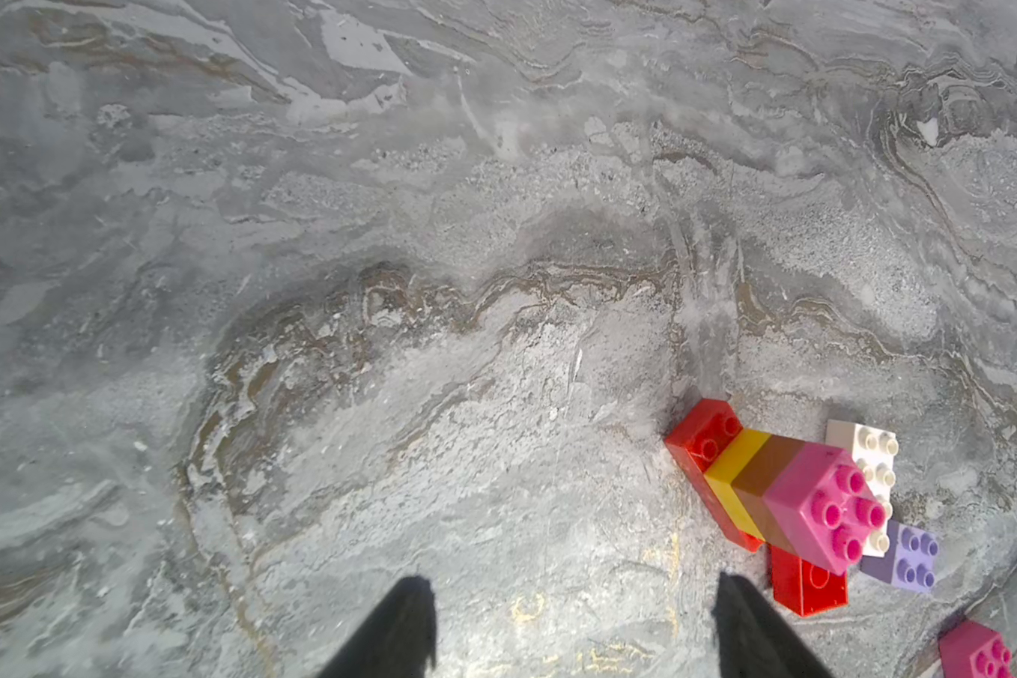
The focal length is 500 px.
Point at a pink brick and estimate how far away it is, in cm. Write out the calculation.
Position in the image: (820, 500)
Endpoints: (785, 535), (865, 482)
Size in the image = √((865 - 785)² + (535 - 482)²) = 96 px
Physical size ≈ 3.6 cm
Depth = focal length · physical size / size in the image = 500 · 3.6 / 96 = 18.8 cm
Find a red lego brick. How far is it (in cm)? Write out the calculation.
Position in the image: (809, 591)
Endpoints: (771, 574), (844, 605)
Size in the image = √((844 - 771)² + (605 - 574)²) = 79 px
Physical size ≈ 3.9 cm
Depth = focal length · physical size / size in the image = 500 · 3.9 / 79 = 24.7 cm
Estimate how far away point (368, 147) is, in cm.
20.5
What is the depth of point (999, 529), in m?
0.342
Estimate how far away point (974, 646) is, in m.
0.304
